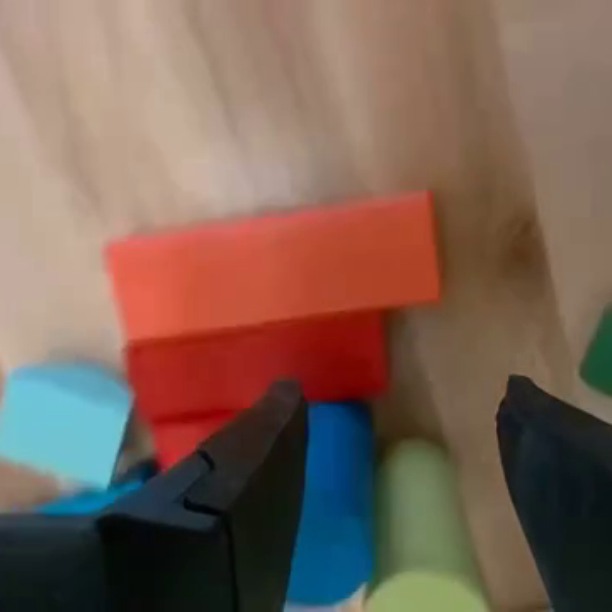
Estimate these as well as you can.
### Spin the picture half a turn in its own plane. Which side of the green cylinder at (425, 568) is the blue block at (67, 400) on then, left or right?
right

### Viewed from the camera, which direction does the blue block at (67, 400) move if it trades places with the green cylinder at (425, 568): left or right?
right

